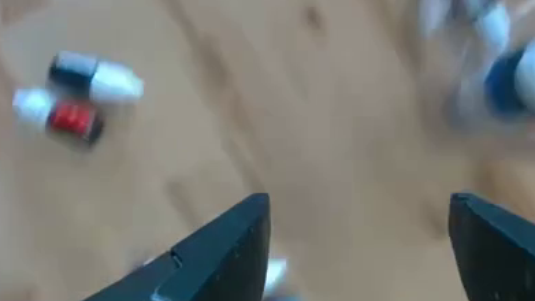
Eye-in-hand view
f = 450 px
the white cap at (33,100) lateral offset from jaws (mm)	left 174
sensor-to-white cap at (33,100) distance (mm)	246
